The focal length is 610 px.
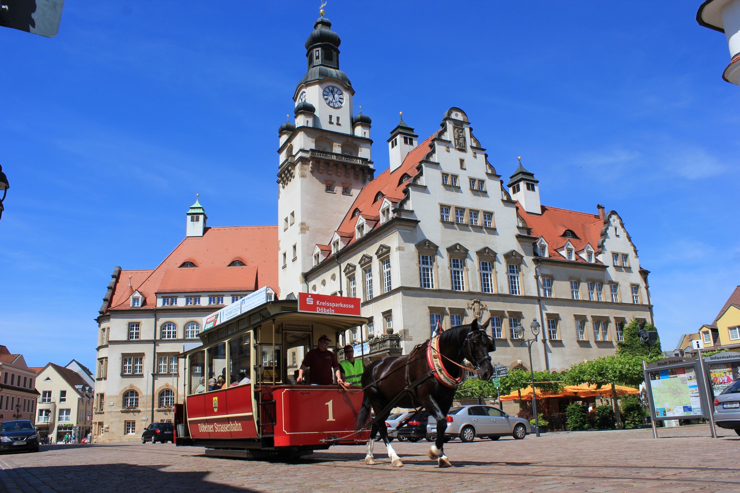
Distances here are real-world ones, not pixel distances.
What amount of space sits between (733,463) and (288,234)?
1782 inches

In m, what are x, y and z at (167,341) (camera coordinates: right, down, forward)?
(-20.01, 9.35, 60.16)

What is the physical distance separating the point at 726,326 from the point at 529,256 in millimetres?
37982

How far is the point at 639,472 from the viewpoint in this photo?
7918 millimetres

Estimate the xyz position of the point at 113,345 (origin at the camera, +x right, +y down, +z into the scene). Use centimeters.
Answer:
(-2514, 969, 5969)

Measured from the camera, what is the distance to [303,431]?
12352 mm

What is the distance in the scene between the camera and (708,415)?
51.7ft

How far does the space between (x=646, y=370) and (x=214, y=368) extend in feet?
40.2

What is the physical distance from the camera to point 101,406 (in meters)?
60.2

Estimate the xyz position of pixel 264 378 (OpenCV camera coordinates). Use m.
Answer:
(-2.27, 2.86, 13.17)

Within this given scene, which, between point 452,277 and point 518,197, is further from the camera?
point 518,197

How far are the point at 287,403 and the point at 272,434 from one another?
84 cm

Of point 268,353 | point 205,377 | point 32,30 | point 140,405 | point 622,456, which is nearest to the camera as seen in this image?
point 32,30

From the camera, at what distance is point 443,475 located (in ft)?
28.0

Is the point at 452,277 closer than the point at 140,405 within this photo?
Yes

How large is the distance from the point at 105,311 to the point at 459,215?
1645 inches

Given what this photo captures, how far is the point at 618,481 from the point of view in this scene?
6918 millimetres

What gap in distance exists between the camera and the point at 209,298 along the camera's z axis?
61.2 m

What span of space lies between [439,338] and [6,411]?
8495 centimetres

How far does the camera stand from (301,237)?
48.7 m

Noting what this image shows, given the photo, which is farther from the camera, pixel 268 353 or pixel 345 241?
pixel 345 241

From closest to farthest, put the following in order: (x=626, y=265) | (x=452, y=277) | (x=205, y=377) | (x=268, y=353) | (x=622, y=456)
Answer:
1. (x=622, y=456)
2. (x=268, y=353)
3. (x=205, y=377)
4. (x=452, y=277)
5. (x=626, y=265)

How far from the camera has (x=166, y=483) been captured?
923cm
